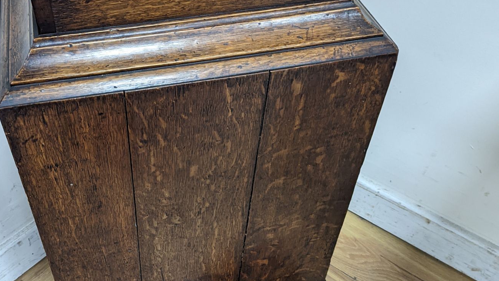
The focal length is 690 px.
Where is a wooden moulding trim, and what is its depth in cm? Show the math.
Position in the image: (192, 73)
Edges: (1, 98), (392, 45)
Size in pixels = sqrt((392 - 1)^2 + (98 - 45)^2) = 395 px
Physical size: about 42.0 cm
Distance from the camera = focal length * physical size / size in pixels = 690 * 42.0 / 395 = 73.4 cm
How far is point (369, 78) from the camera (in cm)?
79.1
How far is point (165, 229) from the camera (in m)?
0.888
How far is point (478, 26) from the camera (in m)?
0.959
